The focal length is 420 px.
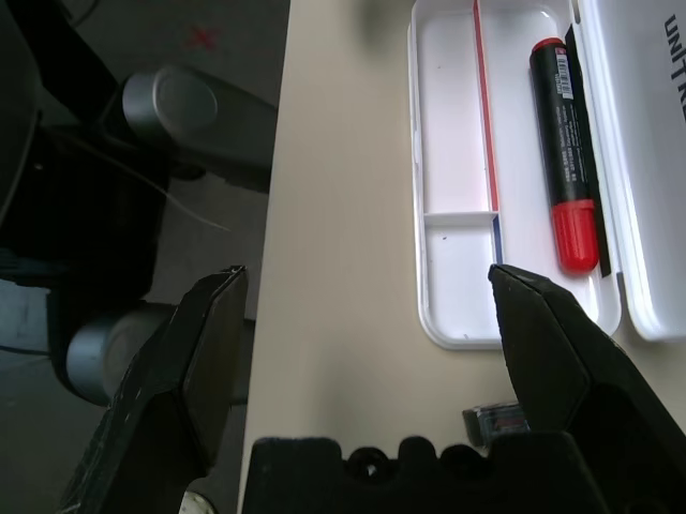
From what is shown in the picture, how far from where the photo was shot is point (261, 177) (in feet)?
1.598

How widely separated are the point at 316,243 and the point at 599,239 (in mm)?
137

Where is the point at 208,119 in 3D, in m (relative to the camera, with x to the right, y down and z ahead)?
(-0.124, -0.133, 0.407)

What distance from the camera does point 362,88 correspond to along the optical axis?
24.5cm

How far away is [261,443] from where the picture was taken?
6.3 cm

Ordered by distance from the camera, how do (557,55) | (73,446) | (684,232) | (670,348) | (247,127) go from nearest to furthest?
(684,232)
(670,348)
(557,55)
(247,127)
(73,446)

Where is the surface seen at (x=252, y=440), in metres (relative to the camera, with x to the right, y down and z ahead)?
(-0.041, 0.090, 0.206)

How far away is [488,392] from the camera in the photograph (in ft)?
0.641

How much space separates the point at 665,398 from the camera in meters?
0.184

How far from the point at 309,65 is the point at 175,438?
230mm

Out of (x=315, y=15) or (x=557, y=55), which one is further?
(x=315, y=15)

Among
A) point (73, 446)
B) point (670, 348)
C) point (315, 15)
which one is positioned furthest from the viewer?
point (73, 446)

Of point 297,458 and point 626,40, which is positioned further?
point 626,40

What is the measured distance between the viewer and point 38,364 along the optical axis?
1133 mm

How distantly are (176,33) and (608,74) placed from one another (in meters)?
1.376

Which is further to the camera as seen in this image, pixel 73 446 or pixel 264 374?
pixel 73 446

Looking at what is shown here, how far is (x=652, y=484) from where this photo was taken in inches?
2.58

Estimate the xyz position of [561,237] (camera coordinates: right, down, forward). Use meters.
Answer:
(0.106, -0.009, 0.198)

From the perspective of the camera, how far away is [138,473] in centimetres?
6.9

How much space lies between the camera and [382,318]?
0.691 feet

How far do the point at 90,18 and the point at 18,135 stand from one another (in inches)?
54.95

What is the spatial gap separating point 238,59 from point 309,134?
3.723ft

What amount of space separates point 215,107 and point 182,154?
0.057m
